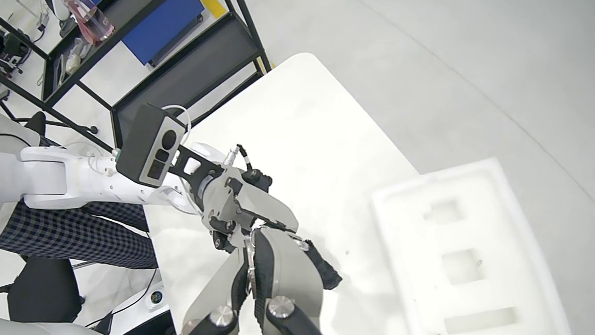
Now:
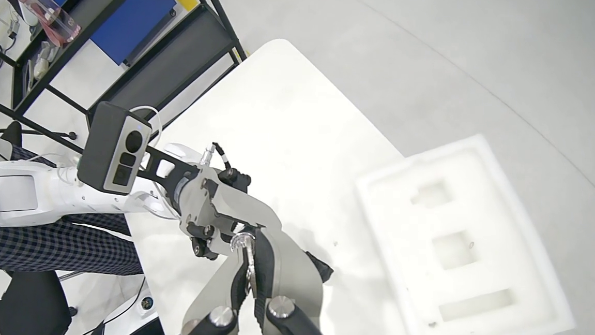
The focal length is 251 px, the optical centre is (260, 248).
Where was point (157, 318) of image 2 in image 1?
[167, 311]
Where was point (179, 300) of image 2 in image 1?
[188, 295]
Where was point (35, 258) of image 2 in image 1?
[53, 245]
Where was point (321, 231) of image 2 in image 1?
[334, 239]
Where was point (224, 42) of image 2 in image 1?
[249, 51]
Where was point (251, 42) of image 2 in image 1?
[275, 52]
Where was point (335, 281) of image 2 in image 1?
[343, 289]
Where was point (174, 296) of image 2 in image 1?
[185, 291]
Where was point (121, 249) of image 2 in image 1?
[134, 243]
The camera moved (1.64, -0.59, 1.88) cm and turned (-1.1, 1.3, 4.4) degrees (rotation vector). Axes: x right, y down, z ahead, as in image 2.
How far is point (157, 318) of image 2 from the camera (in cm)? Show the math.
Same point in image 1: (167, 311)
Lens distortion: small
Without the rotation = (167, 311) rotated by (1.1, -1.3, -4.4) degrees = (166, 314)
Shift in x = 166 - 157 = 9 px, too small to triangulate
Depth by eye: about 87.6 cm
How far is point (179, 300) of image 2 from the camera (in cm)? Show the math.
Same point in image 1: (188, 295)
Lens distortion: small
Without the rotation = (188, 295) rotated by (1.1, -1.3, -4.4) degrees = (186, 296)
Shift in x = 186 - 179 = 7 px, too small to triangulate
Depth by eye: about 56.1 cm
